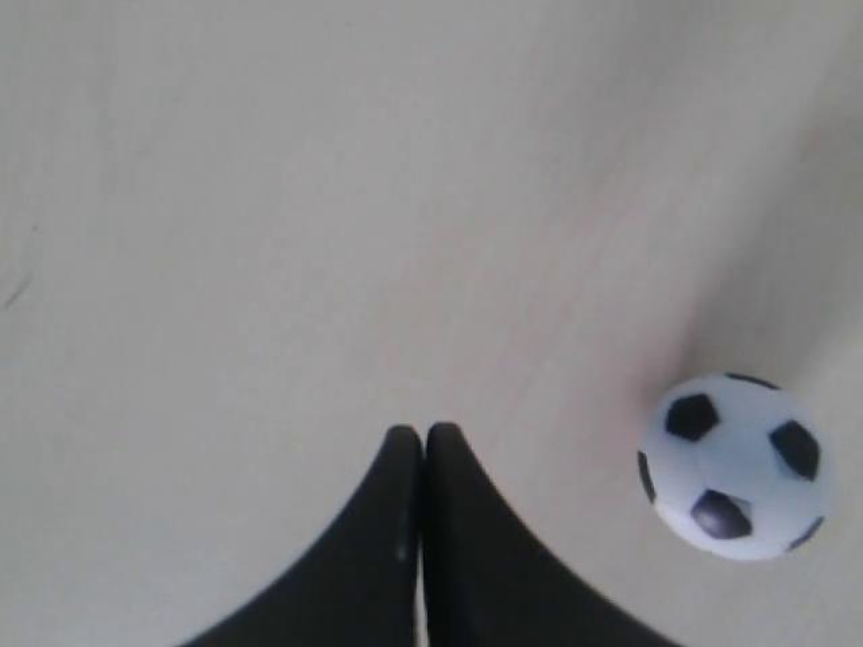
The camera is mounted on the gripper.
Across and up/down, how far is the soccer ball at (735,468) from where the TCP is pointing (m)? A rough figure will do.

0.05 metres right; 0.00 metres up

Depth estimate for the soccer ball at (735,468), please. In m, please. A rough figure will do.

about 0.12 metres

